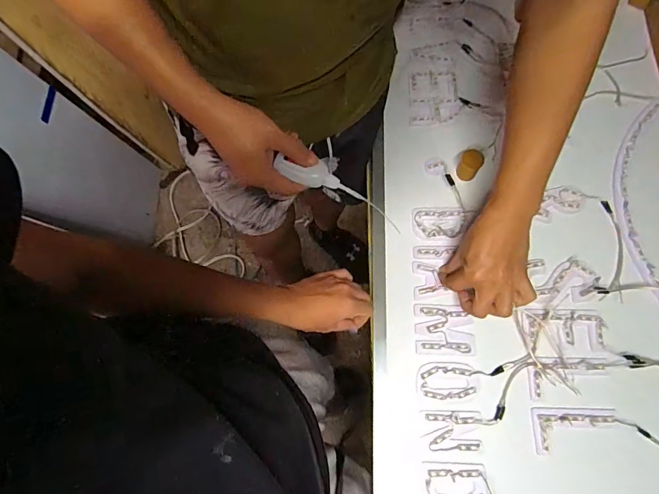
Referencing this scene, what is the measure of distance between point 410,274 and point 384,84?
11.00 inches

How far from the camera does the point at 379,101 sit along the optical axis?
0.615m

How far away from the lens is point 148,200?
60.43 inches

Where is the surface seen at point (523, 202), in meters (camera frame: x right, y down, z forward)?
(0.230, -0.053, 0.488)

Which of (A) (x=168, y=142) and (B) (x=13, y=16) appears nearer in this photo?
(B) (x=13, y=16)

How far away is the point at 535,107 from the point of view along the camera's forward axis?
1.482 feet

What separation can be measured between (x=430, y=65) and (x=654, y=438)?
0.632 meters

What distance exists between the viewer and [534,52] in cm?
42.7

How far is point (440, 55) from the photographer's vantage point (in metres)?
0.709

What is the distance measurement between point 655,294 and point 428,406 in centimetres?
35.2

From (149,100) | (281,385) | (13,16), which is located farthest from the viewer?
(149,100)

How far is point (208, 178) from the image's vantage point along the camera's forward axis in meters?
0.665

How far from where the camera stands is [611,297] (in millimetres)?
576

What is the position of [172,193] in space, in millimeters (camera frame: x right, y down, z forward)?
(-589, -202, 1550)

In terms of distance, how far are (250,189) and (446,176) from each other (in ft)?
1.073

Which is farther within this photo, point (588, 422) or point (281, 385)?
point (588, 422)

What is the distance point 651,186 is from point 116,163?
1.475 meters

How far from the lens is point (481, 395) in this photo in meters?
0.550

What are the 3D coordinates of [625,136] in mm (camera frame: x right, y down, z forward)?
(465, -174, 648)

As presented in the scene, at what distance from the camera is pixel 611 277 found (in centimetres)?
58.3

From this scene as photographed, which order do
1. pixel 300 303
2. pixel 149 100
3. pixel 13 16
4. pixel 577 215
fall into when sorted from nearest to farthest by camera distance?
pixel 300 303 → pixel 577 215 → pixel 13 16 → pixel 149 100

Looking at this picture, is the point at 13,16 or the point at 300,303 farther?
the point at 13,16

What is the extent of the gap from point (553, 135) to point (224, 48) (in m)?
0.372
